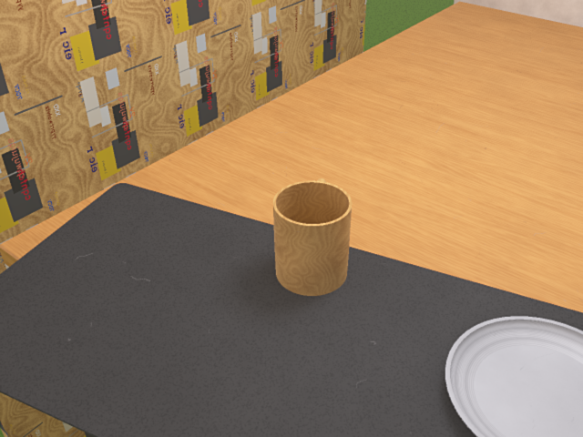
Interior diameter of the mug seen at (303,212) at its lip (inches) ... 2.6
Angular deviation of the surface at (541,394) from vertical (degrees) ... 90
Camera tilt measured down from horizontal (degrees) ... 36
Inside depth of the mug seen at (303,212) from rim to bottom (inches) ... 3.0
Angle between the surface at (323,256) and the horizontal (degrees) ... 90
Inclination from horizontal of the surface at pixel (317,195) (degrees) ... 90
